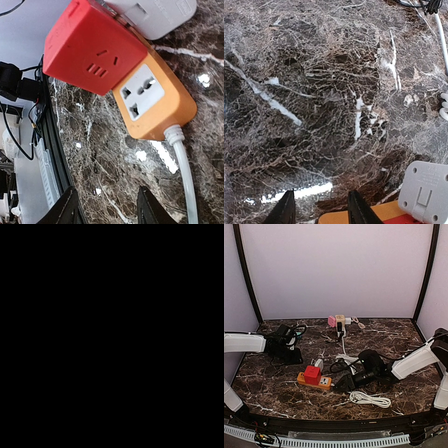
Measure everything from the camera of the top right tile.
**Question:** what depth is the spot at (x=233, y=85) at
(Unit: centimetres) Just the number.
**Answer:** 10.8

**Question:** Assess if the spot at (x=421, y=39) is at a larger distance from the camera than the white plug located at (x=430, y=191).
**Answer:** yes

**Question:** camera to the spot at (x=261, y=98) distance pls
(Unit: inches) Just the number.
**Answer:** 4.6

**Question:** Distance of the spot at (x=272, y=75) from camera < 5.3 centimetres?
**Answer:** no

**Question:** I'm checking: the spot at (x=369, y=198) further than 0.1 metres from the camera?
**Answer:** yes

